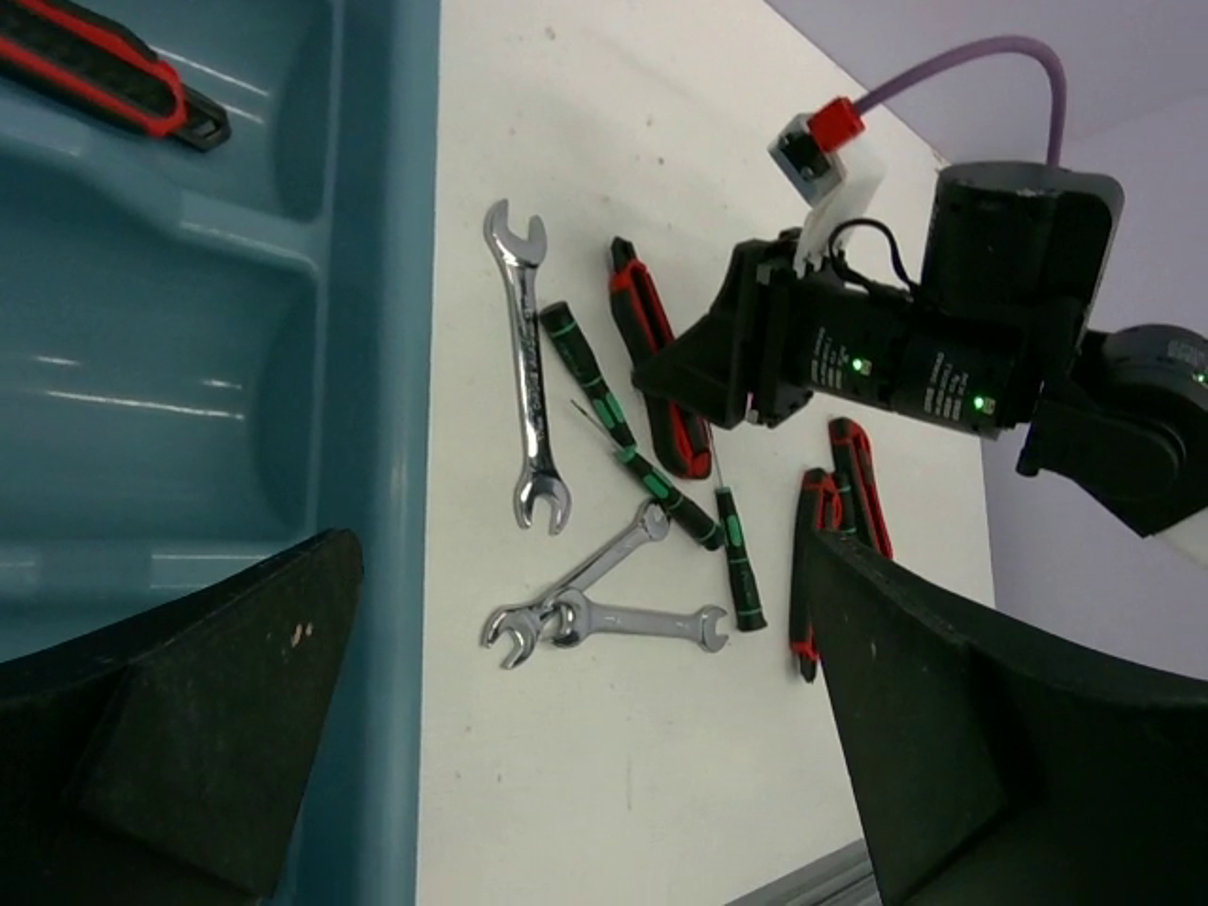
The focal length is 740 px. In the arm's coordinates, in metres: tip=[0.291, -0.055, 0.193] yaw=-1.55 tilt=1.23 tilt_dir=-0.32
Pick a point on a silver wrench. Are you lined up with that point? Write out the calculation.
Silver wrench: at (521, 621)
Going straight down, the gripper lands at: (254, 583)
Offset right in the image ≈ 0.130 m
Offset up in the image ≈ -0.016 m
Image right, in the arm's axes = (cos(yaw), sin(yaw)) = (cos(-1.55), sin(-1.55)) = (0.021, -1.000)
Image up, in the arm's axes = (-sin(yaw), cos(yaw)) = (1.000, 0.021)
Move = offset right · image right + offset up · image up = 0.130 · (0.021, -1.000) + (-0.016) · (1.000, 0.021) = (-0.013, -0.130) m
Target = tip + move = (0.291, -0.055) + (-0.013, -0.130) = (0.278, -0.185) m
Distance to move = √((-0.013)² + (-0.130)²) = 0.131 m
Lined up (within 0.02 m)? 0.131 ≥ 0.02, so no
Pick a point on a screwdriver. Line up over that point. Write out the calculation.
Screwdriver: at (693, 520)
Going straight down, the gripper lands at: (254, 583)
Offset right in the image ≈ 0.251 m
Offset up in the image ≈ 0.046 m
Image right, in the arm's axes = (cos(yaw), sin(yaw)) = (cos(-1.55), sin(-1.55)) = (0.021, -1.000)
Image up, in the arm's axes = (-sin(yaw), cos(yaw)) = (1.000, 0.021)
Move = offset right · image right + offset up · image up = 0.251 · (0.021, -1.000) + 0.046 · (1.000, 0.021) = (0.051, -0.250) m
Target = tip + move = (0.291, -0.055) + (0.051, -0.250) = (0.342, -0.305) m
Distance to move = √(0.051² + (-0.250)²) = 0.255 m
Lined up already (within 0.02 m)? 0.255 ≥ 0.02, so no
